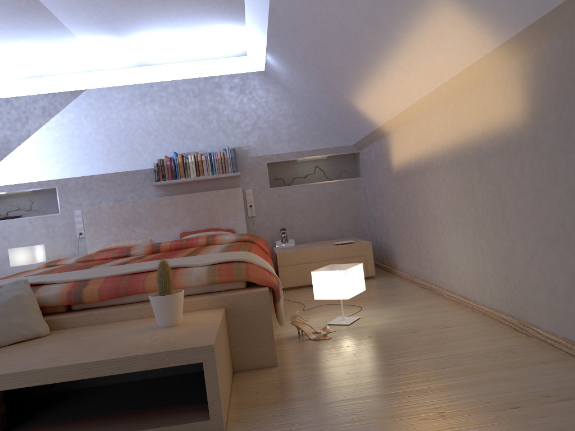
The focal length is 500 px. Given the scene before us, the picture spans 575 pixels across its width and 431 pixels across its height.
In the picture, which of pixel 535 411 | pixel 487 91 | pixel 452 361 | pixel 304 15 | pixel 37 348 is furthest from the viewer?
pixel 304 15

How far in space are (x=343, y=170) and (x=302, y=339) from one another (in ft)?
10.0

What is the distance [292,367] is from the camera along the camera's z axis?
7.45 feet

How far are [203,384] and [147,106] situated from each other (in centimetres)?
387

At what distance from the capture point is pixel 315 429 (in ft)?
5.32

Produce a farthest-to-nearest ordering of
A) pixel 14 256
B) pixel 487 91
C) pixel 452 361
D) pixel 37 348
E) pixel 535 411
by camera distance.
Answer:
pixel 14 256 > pixel 487 91 > pixel 452 361 > pixel 37 348 > pixel 535 411

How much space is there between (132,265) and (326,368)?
1.27 metres

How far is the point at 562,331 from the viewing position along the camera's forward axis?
2070mm

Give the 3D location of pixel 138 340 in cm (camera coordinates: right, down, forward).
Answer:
(-55, 46, 184)

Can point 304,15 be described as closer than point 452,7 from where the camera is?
No

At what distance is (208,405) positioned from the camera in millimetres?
1787

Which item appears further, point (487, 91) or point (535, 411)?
point (487, 91)

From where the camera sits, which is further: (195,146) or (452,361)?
(195,146)

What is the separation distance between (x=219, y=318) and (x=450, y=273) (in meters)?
1.77

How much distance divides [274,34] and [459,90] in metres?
1.90

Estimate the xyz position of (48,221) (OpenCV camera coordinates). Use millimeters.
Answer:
(-2486, 67, 5180)

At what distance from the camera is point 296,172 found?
5.65m

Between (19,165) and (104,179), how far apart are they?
866mm

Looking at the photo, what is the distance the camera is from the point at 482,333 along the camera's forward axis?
2434mm

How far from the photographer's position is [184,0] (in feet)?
12.4

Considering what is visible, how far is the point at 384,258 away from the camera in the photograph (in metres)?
4.89

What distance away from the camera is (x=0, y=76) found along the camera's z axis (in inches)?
196

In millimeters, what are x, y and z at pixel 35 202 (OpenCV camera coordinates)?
(-2762, -145, 5461)
